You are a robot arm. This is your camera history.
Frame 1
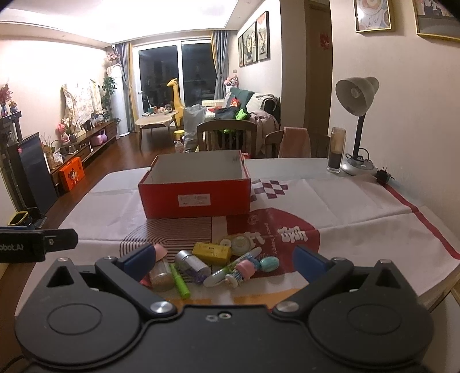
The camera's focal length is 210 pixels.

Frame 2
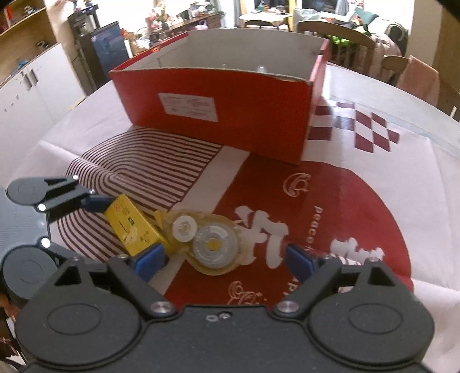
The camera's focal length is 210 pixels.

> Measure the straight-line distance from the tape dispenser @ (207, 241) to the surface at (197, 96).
About 15.3 centimetres
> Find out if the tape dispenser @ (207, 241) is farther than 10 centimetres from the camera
Yes
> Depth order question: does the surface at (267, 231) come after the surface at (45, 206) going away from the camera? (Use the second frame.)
Yes
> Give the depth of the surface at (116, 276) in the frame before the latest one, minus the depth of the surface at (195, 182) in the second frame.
-16.7 centimetres
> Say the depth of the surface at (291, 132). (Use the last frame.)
About 20.0 centimetres
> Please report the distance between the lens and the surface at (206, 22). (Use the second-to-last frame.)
About 329.1 centimetres
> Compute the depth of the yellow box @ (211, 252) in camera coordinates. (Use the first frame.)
About 40.6 centimetres
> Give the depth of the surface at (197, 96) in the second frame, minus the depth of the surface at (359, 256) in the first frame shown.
-18.6 centimetres
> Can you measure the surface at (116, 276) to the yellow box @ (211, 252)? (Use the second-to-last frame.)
About 34.6 centimetres
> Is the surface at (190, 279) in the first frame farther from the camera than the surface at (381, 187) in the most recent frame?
Yes
